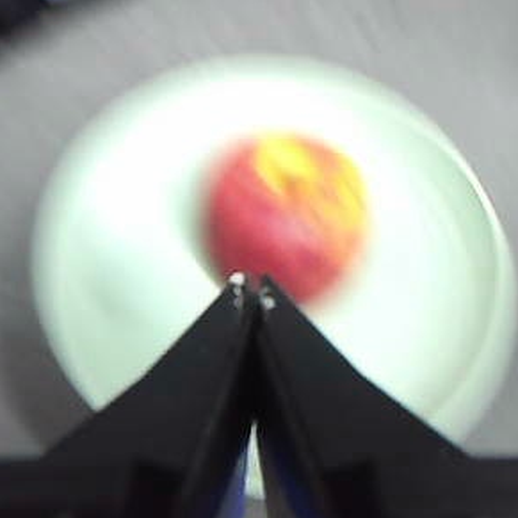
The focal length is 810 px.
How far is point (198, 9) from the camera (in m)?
0.474
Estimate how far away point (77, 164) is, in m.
0.373
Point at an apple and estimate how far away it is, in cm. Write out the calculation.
Location: (287, 214)
Edge pixels: (209, 188), (362, 240)
Size in the image = sqrt((362 - 209)^2 + (240 - 188)^2) = 162 px
True size: about 7.1 cm
Distance from the camera = focal length * true size / size in the image = 810 * 7.1 / 162 = 35.5 cm
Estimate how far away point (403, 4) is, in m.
0.475
